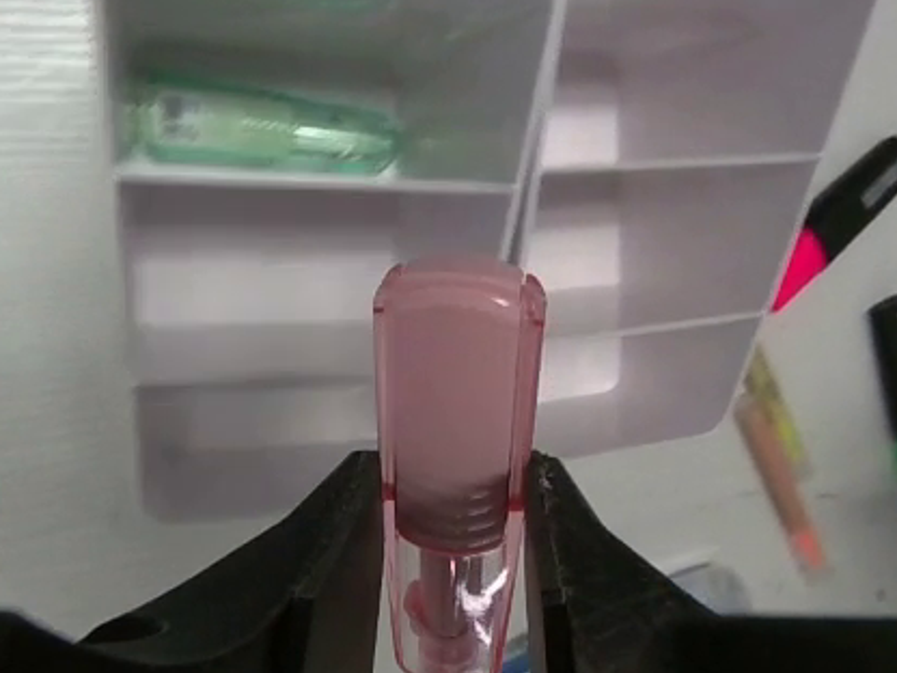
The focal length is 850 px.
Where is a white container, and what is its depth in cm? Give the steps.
Location: (686, 78)
Edges: (119, 212), (779, 266)
Apparent size = √((779 − 119)² + (266 − 212)²) = 662 px
Physical size ≈ 22.0 cm
Distance = focal length × physical size ÷ apparent size = 850 × 22.0 ÷ 662 = 28.2 cm
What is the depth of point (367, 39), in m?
0.26
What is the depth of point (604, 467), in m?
0.38
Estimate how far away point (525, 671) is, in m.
0.36
